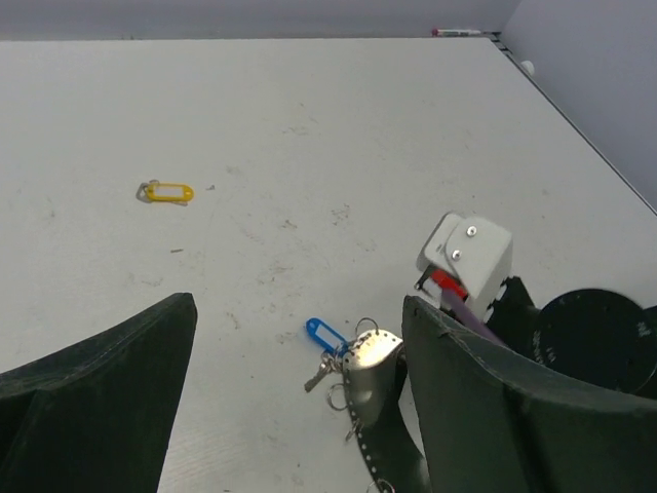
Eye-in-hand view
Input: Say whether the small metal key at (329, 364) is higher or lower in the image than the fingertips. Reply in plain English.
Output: The small metal key at (329, 364) is lower in the image.
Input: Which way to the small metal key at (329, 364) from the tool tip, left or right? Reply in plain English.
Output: Horizontally, the small metal key at (329, 364) is offset from the gripper to the right.
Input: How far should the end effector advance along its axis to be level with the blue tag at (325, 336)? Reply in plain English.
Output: Depth-wise, along the approach, the blue tag at (325, 336) lies in front of the fingers by 0.123 m.
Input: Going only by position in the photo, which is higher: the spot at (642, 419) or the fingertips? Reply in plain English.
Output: In the photo, the fingertips appear higher than the spot at (642, 419).
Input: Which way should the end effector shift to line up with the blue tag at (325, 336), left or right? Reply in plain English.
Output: The lateral correction needed for the blue tag at (325, 336) is to the right.
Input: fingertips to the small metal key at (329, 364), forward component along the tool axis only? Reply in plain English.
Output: Only counting the approach direction, the small metal key at (329, 364) is forward of the fingertip plane by 0.101 m.
